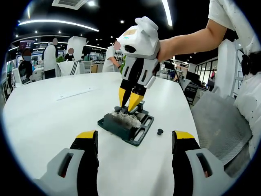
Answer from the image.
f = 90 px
[INFO] the vials at (127,118) camera depth (cm): 21.2
[INFO] the point at (173,105) behind the point at (194,130) (depth) (cm): 22.9
[INFO] the point at (74,68)-the point at (101,85) closer to camera: point at (101,85)
[INFO] depth of the point at (181,132) (cm): 9.1
